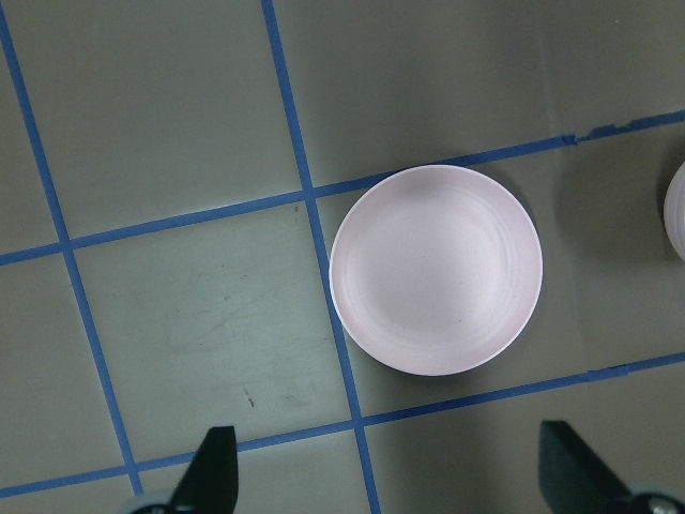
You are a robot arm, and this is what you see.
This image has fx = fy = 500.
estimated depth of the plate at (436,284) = 48.9 centimeters
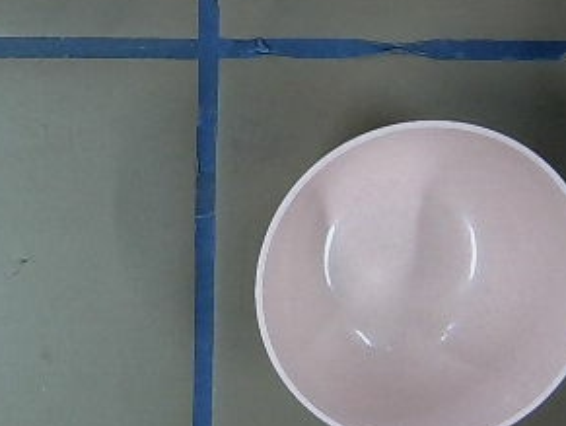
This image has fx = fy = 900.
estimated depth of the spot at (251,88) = 44.5 centimeters
